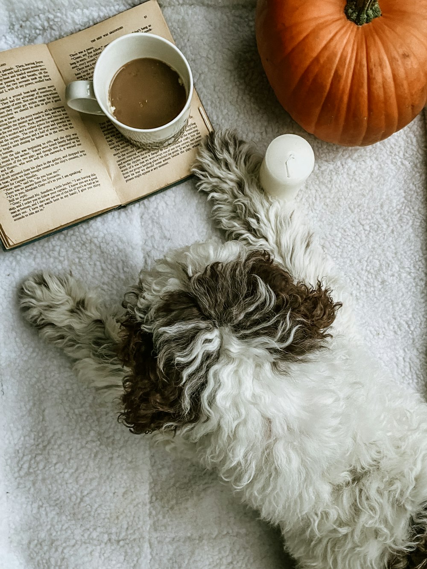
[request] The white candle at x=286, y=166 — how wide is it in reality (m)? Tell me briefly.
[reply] The white candle at x=286, y=166 is approximately 0.045 meters in width.
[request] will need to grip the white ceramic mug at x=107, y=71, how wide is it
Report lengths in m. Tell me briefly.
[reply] The white ceramic mug at x=107, y=71 measures 0.095 meters across.
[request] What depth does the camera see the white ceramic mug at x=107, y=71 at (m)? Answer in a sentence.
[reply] From the look of it, the white ceramic mug at x=107, y=71 is 0.694 meters from the camera.
